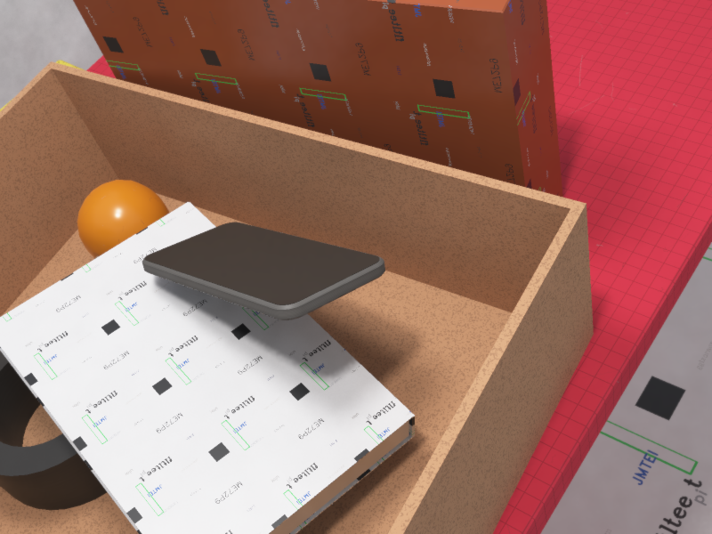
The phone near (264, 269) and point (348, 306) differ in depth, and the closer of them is the phone near (264, 269).
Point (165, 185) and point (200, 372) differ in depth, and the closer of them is point (200, 372).
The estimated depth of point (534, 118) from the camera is fifty-three centimetres.
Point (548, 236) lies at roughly fifty centimetres from the camera.
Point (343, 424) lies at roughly fifty-one centimetres from the camera.
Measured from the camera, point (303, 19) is fifty-one centimetres away.
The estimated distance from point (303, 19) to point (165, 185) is twenty-four centimetres.
